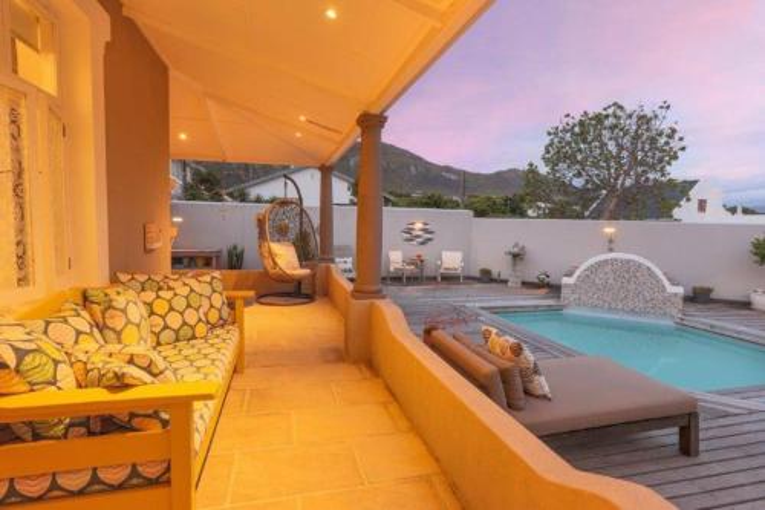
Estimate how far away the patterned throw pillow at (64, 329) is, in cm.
179.0
